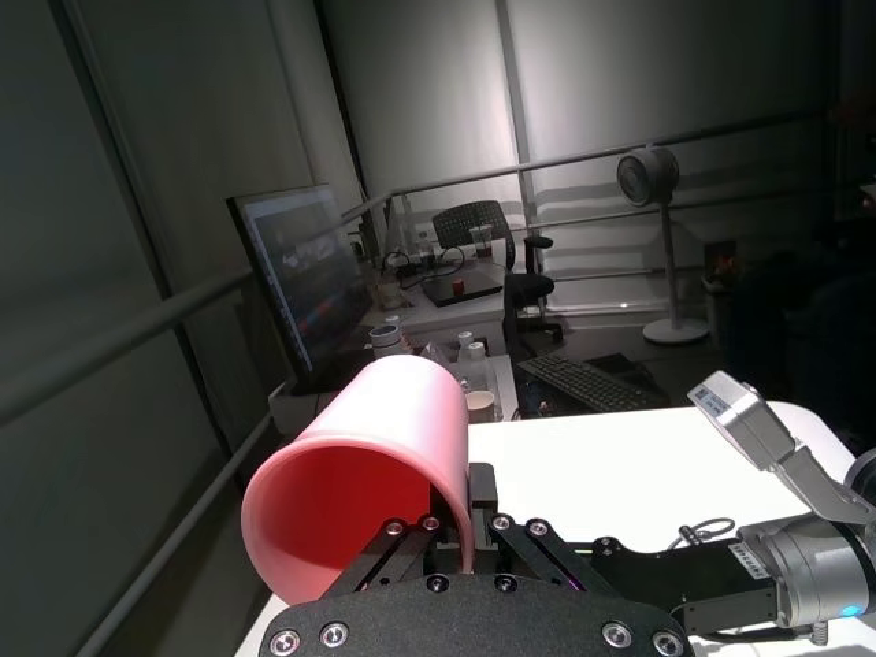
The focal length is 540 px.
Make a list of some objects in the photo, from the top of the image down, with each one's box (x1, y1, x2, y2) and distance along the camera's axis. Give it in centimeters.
- white standing fan: [617, 148, 709, 345]; 251.6 cm
- black computer monitor: [227, 185, 371, 389]; 115.3 cm
- black office chair: [433, 200, 563, 342]; 295.9 cm
- clear plastic bottle: [416, 231, 435, 271]; 224.9 cm
- potted plant: [702, 253, 740, 346]; 252.4 cm
- black laptop: [420, 271, 502, 307]; 182.4 cm
- clear plastic bottle: [452, 331, 474, 391]; 115.1 cm
- clear plastic bottle: [463, 342, 502, 422]; 113.2 cm
- black keyboard: [519, 355, 667, 412]; 124.1 cm
- white paper cup: [465, 391, 495, 423]; 107.8 cm

